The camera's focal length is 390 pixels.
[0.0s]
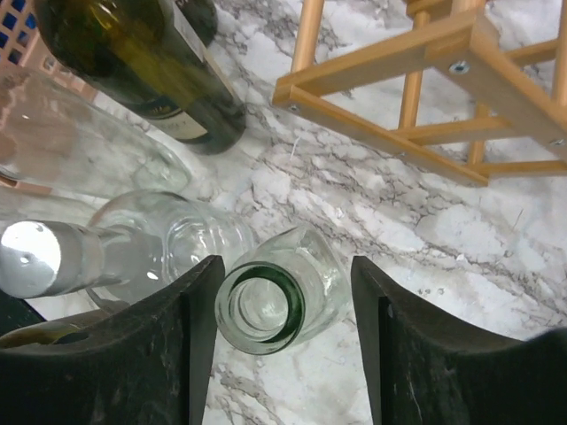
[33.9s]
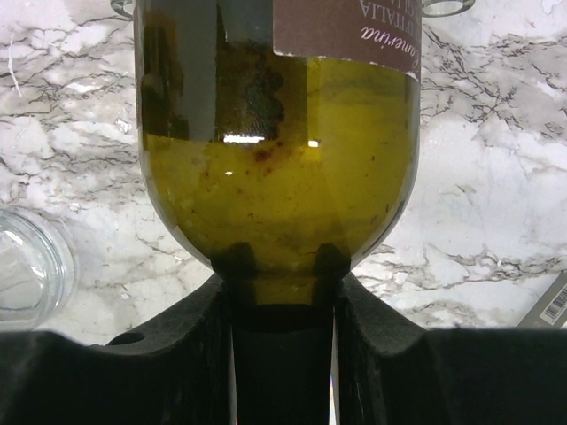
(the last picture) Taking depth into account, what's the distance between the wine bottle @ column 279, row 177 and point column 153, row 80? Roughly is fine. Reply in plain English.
Roughly 4 cm.
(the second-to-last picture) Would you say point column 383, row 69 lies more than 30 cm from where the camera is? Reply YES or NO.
NO
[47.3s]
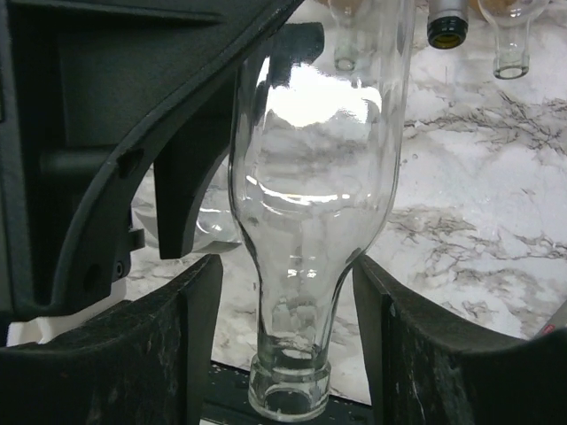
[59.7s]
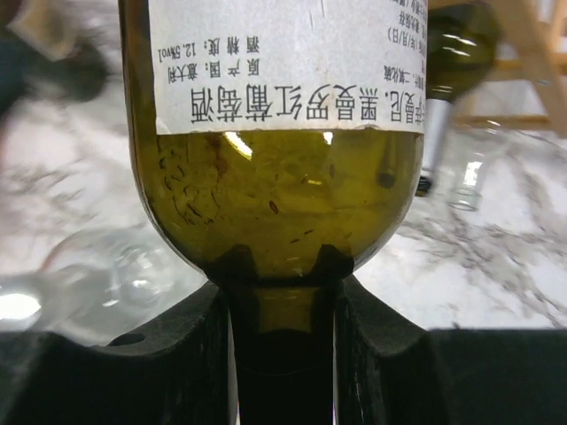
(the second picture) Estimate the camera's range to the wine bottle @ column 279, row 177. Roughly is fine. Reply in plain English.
Around 9 cm.
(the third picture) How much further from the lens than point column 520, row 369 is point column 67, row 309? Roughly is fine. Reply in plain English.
By about 6 cm.
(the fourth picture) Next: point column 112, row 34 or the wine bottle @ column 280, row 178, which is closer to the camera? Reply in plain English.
Should be the wine bottle @ column 280, row 178.
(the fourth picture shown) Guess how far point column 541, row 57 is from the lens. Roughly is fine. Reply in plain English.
Approximately 26 cm.
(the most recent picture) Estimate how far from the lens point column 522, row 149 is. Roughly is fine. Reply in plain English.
Approximately 44 cm.
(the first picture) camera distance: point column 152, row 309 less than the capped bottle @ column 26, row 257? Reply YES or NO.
YES
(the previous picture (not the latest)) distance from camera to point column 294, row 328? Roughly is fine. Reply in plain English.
It's about 13 cm away.
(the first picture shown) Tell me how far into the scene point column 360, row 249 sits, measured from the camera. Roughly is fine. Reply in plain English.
It's 37 cm away.
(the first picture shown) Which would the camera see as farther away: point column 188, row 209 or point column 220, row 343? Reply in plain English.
Point column 220, row 343 is further away.
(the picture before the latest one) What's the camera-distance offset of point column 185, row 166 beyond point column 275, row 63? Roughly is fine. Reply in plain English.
That's about 5 cm.
